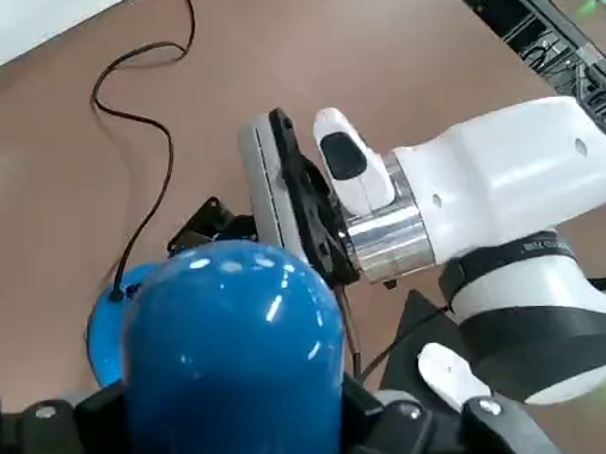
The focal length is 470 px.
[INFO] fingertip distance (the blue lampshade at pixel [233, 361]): 2.1 inches
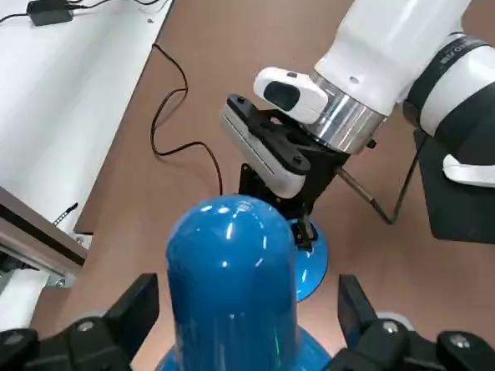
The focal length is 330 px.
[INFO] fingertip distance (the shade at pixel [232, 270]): 1.4 inches
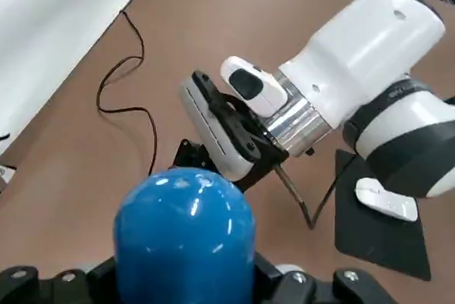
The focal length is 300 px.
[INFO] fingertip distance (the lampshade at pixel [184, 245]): 2.2 inches
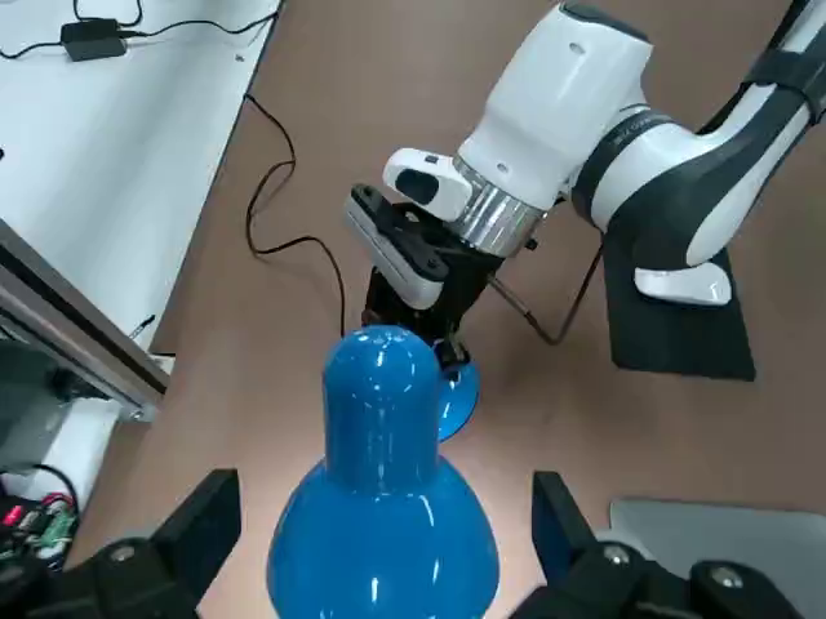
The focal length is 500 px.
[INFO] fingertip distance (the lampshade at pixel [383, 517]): 0.7 inches
